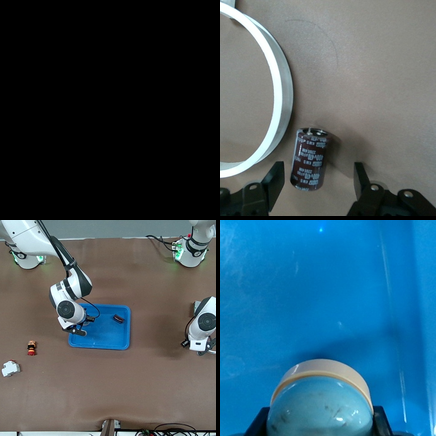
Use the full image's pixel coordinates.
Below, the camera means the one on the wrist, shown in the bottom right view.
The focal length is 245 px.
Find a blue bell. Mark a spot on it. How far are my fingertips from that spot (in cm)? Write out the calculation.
Where the fingertips would meet: pixel (321, 416), depth ≈ 16.4 cm
Blue bell: pixel (322, 418), depth ≈ 11.4 cm
Forward = object depth − fingertip depth = 11.4 − 16.4 = -5.0 cm
Right of the fingertips ≈ 0.3 cm
Down from the fingertips ≈ -1.7 cm
Distance = √(forward² + right² + down²) = √((-5.0)² + 0.3² + (-1.7)²) = 5.3 cm
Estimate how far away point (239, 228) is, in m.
0.134
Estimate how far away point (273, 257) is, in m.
0.140
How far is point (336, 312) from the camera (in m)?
0.154
